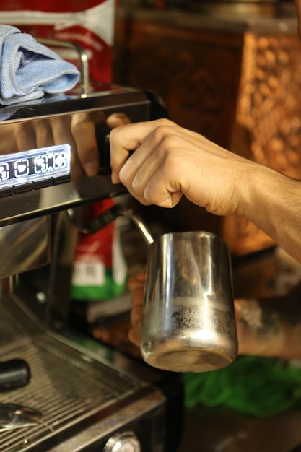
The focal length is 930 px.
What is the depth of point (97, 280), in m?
1.124
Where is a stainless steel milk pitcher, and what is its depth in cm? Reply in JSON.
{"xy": [189, 304], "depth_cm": 76.3}
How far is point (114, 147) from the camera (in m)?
0.808
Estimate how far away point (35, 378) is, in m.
0.909
